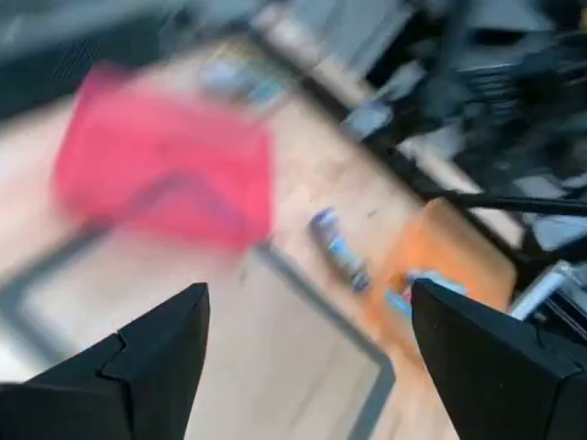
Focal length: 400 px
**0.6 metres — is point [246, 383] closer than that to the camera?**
Yes.

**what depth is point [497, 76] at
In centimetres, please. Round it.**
102

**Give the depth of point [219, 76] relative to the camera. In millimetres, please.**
644

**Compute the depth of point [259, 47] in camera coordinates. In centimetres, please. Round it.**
76

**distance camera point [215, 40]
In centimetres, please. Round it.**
72

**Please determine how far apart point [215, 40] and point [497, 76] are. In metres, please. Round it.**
0.72

